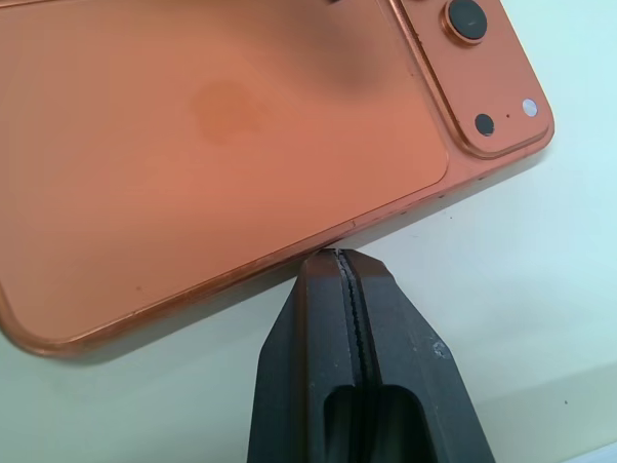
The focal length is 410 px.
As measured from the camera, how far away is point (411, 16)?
117 mm

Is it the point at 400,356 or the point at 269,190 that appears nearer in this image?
the point at 400,356

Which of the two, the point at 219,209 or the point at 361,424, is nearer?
the point at 361,424

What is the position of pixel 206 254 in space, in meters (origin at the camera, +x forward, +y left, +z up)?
(0.086, 0.022, -0.005)

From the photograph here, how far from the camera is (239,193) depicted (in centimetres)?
9.1

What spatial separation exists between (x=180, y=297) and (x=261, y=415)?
3.5 cm

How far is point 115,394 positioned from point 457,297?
0.291 feet

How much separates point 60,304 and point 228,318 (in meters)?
0.034

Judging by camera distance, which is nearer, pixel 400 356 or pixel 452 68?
pixel 400 356

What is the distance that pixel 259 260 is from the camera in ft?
0.292

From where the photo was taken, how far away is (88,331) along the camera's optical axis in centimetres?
7.7

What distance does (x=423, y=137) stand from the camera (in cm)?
10.9

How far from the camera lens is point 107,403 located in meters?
0.082

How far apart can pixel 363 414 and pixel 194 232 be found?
0.163 ft

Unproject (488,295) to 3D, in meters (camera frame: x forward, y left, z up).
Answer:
(0.115, -0.051, -0.018)

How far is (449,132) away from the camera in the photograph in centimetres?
11.2

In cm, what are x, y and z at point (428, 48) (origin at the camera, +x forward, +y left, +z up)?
(11.5, -3.4, 5.2)

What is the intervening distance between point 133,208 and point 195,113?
0.086 ft

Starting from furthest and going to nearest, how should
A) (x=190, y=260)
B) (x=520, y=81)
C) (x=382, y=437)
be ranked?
(x=520, y=81) → (x=190, y=260) → (x=382, y=437)

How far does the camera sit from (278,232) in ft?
0.300

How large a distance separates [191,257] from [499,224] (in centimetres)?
9.1

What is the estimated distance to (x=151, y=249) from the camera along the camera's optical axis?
83 mm

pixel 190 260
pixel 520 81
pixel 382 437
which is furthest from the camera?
pixel 520 81
